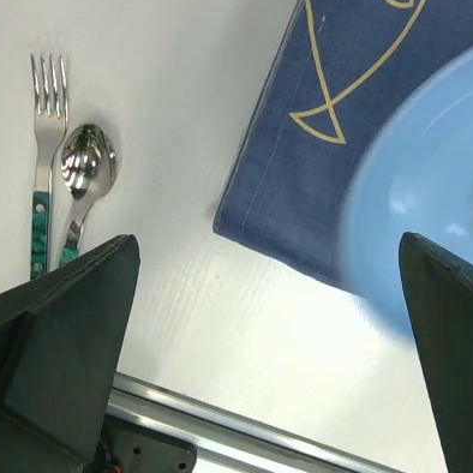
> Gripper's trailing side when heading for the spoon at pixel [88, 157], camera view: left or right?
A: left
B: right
B
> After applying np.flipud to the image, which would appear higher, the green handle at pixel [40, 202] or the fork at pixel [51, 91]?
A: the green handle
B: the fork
A
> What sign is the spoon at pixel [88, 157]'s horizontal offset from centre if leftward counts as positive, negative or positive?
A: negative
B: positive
B
